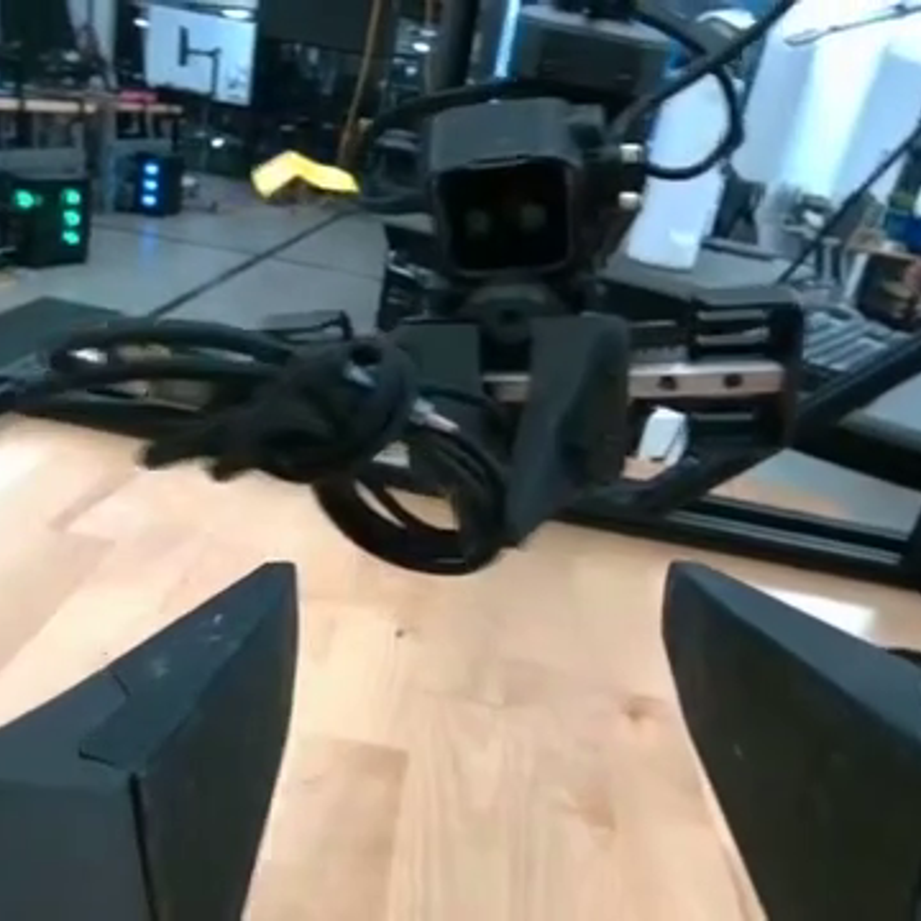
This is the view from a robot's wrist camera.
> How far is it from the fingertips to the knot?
Roughly 0.097 m
